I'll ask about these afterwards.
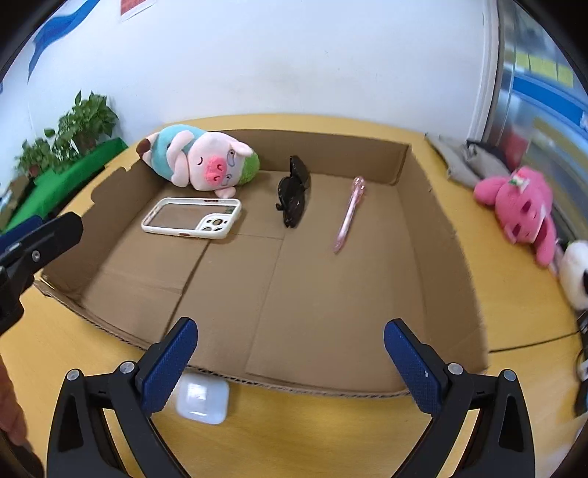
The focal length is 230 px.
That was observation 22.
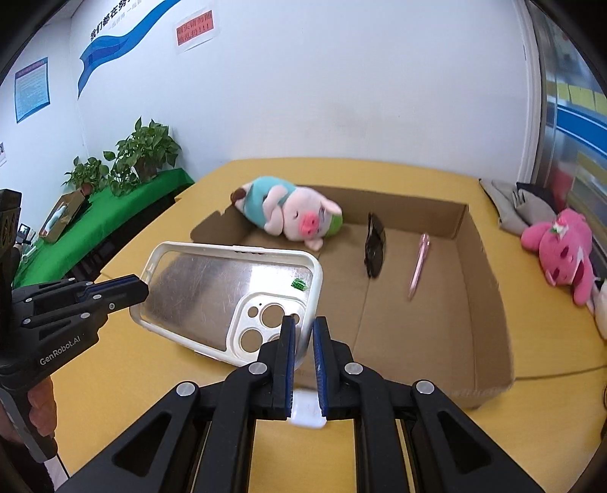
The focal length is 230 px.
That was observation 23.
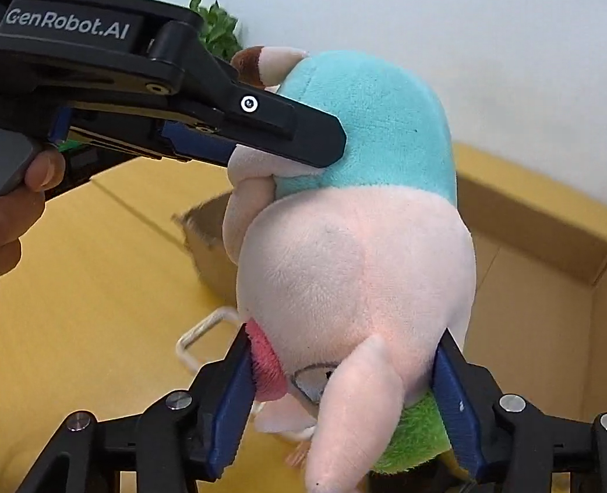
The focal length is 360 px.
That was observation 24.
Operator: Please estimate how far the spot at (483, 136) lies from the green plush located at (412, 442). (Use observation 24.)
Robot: 942 mm
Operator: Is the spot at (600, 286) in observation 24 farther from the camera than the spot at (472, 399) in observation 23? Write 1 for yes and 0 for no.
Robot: 1
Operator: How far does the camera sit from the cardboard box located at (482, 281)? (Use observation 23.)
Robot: 251 mm
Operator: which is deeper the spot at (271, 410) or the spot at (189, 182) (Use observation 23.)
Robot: the spot at (189, 182)
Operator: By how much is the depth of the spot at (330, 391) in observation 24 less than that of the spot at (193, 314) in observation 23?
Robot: 60 mm
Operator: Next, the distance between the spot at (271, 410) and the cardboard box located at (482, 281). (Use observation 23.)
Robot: 323 mm
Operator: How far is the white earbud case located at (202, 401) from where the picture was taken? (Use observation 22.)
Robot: 138 mm
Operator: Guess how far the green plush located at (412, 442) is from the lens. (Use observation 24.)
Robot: 111 mm
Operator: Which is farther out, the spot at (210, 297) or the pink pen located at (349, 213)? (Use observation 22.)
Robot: the pink pen located at (349, 213)
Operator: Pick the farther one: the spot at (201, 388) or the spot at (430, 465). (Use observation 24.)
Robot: the spot at (430, 465)
